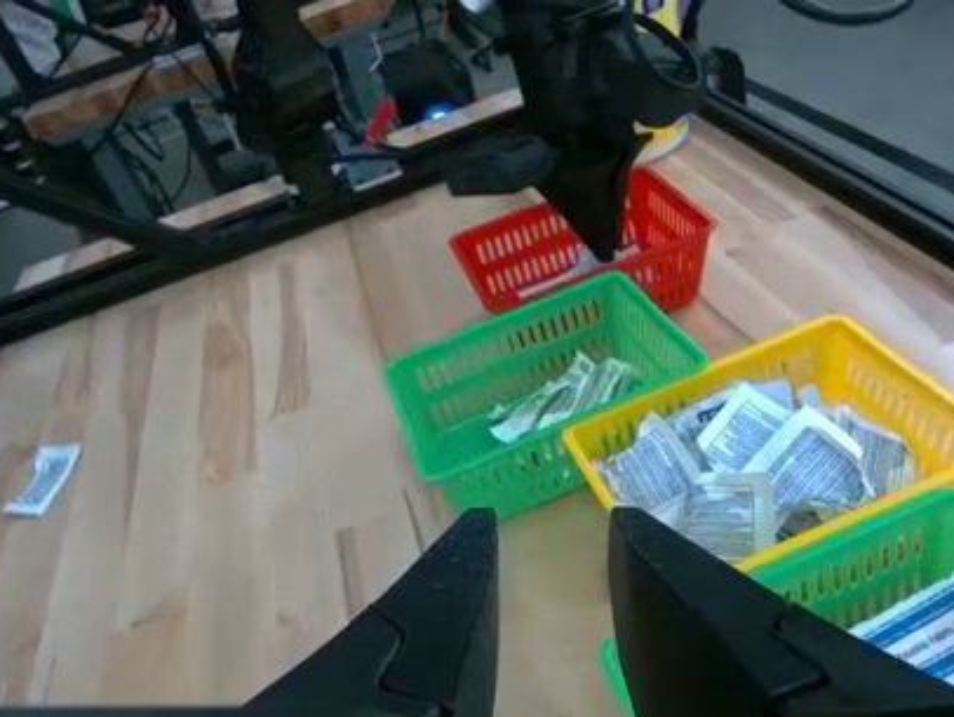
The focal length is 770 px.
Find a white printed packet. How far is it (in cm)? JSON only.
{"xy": [952, 631], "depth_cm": 26.5}
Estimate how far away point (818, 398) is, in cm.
36.1
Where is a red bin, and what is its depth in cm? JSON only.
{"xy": [518, 250], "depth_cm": 53.7}
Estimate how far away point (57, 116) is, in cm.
146.3
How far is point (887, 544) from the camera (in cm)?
28.1
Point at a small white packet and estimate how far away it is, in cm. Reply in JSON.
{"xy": [55, 461], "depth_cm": 54.6}
